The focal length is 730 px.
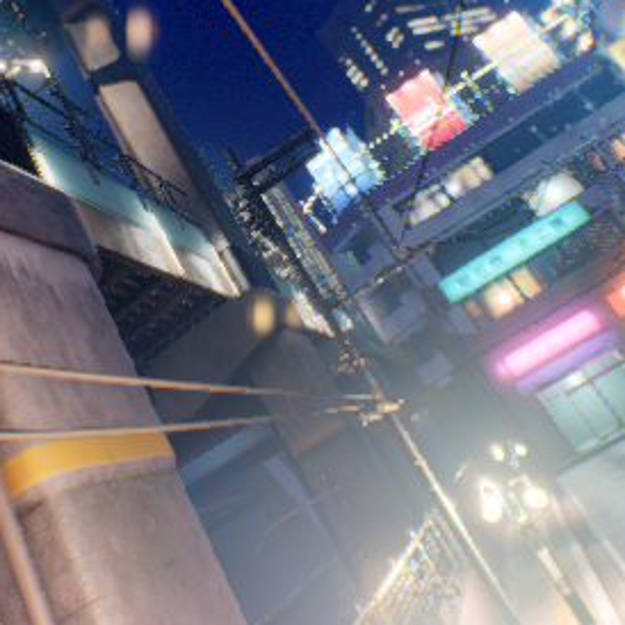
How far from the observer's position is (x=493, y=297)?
38632 millimetres

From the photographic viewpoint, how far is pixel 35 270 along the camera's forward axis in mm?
9015

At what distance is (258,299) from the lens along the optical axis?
21105mm

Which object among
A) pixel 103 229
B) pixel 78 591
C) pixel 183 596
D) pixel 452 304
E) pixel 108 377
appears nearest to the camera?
pixel 108 377

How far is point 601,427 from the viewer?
3968 centimetres

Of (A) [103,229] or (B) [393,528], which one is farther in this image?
(B) [393,528]

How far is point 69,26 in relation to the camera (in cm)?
2434

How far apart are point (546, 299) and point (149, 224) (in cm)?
2506

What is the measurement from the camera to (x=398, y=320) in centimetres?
4022

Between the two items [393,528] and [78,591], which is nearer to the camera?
[78,591]

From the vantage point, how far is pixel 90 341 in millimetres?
9428

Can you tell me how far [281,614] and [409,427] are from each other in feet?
46.3

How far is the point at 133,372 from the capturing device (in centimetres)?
1018

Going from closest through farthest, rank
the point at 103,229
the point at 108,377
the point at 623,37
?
the point at 108,377 → the point at 103,229 → the point at 623,37

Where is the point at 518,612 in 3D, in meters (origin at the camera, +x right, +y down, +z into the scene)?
(3.75, 5.50, 15.73)

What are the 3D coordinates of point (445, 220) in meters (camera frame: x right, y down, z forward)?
(6.71, -5.06, 38.90)

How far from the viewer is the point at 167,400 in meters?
21.3

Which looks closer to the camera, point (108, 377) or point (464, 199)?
point (108, 377)

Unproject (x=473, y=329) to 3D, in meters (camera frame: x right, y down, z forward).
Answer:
(7.66, 0.50, 38.12)

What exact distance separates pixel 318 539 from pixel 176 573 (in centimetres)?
6007

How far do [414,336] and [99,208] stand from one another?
27.7 meters

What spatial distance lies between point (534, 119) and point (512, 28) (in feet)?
20.1

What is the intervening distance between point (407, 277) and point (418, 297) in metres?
1.18
